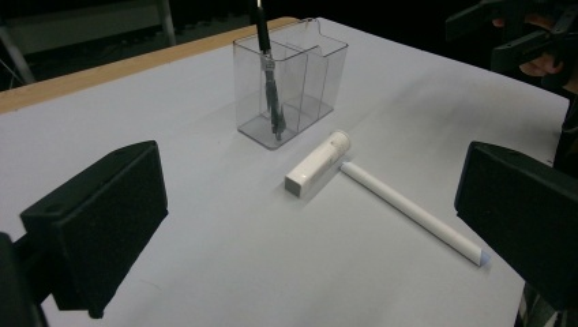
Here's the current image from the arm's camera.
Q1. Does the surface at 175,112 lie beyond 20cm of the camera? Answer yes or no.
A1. Yes.

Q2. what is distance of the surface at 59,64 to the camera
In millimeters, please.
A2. 1749mm.

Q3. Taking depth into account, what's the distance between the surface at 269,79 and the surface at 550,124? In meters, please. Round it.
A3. 0.40m.

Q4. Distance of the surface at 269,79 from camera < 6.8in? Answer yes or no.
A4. No.

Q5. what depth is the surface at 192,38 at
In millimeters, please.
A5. 2220mm.

